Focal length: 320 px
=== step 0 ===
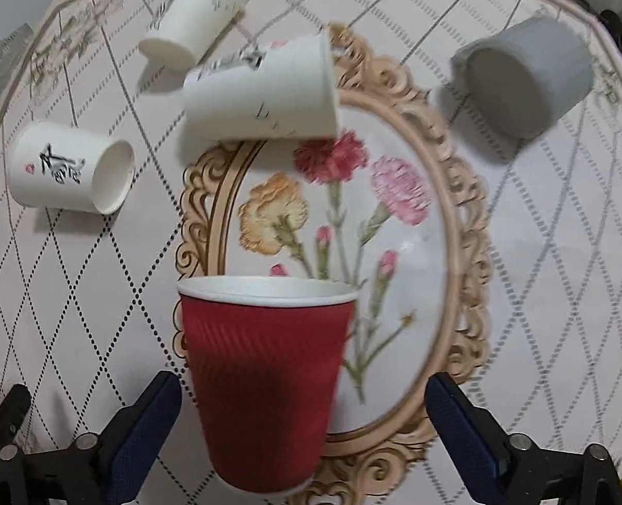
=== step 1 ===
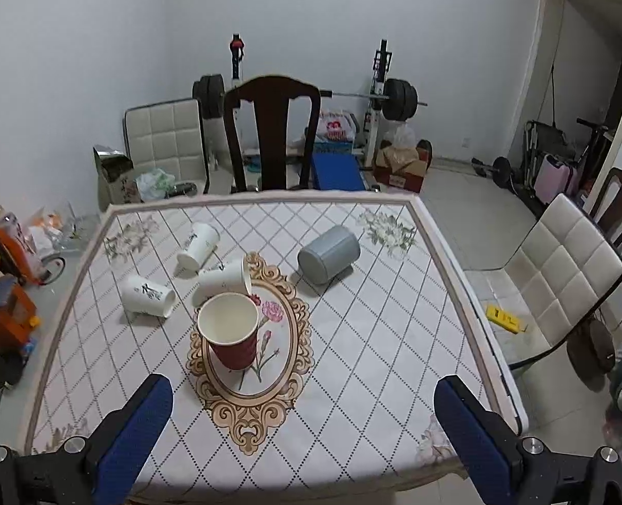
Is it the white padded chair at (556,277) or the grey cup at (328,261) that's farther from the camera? The white padded chair
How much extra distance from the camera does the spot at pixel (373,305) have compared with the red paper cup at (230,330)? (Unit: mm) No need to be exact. About 174 millimeters
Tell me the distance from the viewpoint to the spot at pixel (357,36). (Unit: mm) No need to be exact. About 1935 millimeters
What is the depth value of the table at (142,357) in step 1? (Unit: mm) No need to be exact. About 471 millimeters
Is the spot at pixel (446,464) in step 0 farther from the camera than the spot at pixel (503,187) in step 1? Nope
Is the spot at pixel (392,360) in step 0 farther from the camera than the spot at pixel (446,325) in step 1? Nope
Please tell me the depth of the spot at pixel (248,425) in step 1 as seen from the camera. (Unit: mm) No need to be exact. About 406 millimeters
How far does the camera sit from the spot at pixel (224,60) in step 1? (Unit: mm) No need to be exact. About 1947 millimeters
